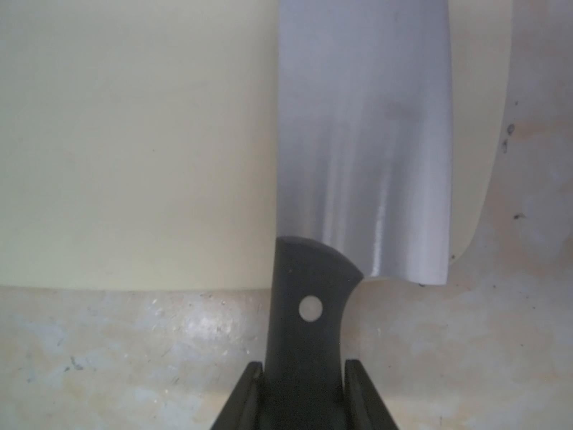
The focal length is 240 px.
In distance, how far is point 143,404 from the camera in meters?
0.115

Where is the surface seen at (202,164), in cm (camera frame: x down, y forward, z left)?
(-1.9, 10.4, 3.5)

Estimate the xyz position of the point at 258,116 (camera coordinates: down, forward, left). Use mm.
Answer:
(-38, 101, 11)

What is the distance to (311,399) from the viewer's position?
7.1 centimetres

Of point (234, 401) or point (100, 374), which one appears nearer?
point (234, 401)

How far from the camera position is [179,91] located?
0.102 m

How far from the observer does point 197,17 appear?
99 millimetres

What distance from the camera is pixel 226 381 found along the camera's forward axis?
11.2cm

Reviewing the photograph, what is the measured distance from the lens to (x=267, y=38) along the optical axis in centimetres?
9.8

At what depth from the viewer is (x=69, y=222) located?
10.9 cm

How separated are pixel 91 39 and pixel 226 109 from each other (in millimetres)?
58

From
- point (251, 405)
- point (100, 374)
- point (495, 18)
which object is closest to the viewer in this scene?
point (251, 405)

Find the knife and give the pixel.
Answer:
[362, 130]

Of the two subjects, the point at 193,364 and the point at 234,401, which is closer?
the point at 234,401

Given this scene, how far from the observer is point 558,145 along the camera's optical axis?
9.8 cm

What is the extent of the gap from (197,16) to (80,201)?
3.39 inches

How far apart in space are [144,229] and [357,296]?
0.097 metres

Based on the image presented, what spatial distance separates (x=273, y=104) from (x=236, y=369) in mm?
110
